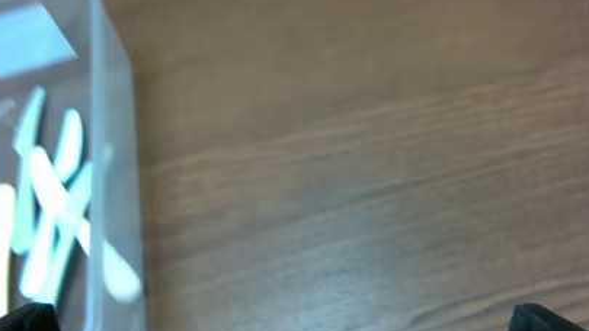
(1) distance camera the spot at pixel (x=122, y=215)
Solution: 349 mm
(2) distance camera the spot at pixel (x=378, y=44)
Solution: 431 mm
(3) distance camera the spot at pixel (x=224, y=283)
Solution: 337 mm
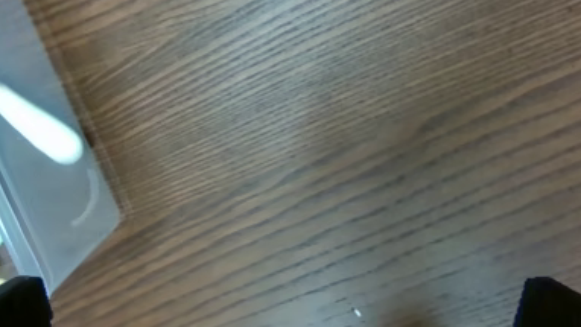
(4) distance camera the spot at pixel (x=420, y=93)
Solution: 257 mm
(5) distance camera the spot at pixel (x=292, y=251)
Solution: 288 mm
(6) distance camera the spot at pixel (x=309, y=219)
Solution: 282 mm
